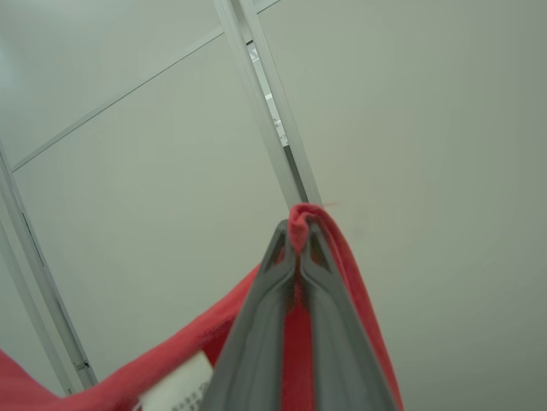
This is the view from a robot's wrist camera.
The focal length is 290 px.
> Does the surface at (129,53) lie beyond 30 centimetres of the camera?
Yes
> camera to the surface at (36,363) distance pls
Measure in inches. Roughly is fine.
Approximately 35 inches
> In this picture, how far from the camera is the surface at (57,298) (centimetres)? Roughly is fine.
Approximately 88 centimetres
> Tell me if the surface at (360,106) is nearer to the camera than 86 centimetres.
Yes
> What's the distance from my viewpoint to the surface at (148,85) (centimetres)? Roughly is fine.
Approximately 68 centimetres
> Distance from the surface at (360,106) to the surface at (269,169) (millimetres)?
Approximately 231 millimetres
